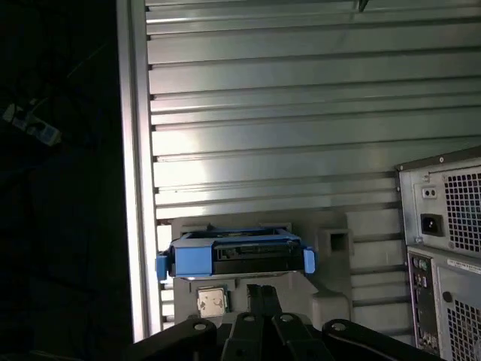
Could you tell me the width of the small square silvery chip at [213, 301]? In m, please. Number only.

0.034

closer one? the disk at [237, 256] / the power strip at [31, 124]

disk

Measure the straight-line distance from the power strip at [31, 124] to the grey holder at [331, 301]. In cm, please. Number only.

133.5

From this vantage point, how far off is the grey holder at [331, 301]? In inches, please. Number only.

8.9

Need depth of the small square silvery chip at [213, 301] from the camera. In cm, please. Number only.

34.5

